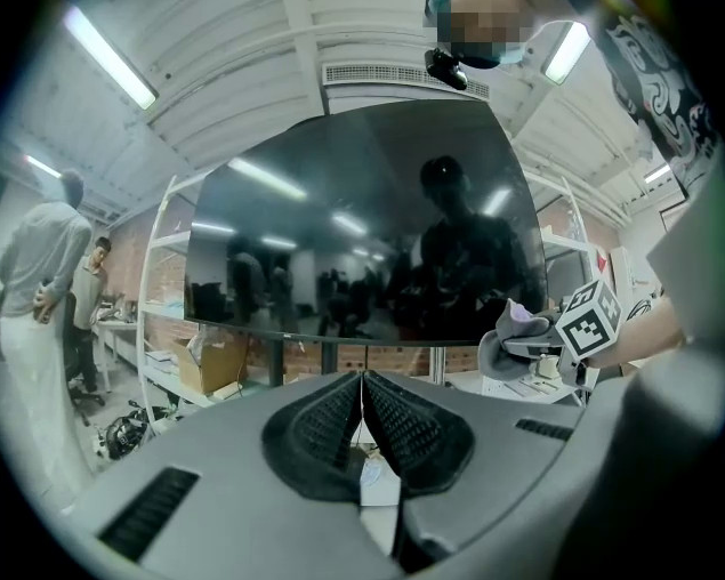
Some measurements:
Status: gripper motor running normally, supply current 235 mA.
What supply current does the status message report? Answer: 235 mA
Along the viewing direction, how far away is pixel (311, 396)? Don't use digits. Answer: Seven centimetres
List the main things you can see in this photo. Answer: Screen, shelves, cardboard box, people, ceiling lights, cube with black-and-white markers
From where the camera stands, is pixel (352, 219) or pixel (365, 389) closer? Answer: Pixel (365, 389)
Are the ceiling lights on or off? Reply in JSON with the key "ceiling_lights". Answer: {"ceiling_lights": "on"}
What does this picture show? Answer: A fisheye view from a gripper in a workshop-like room, facing a big dark screen in front of white shelving, with people standing to the left and someone close by on the right.
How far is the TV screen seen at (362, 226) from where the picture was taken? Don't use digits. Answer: Thirty-eight centimetres
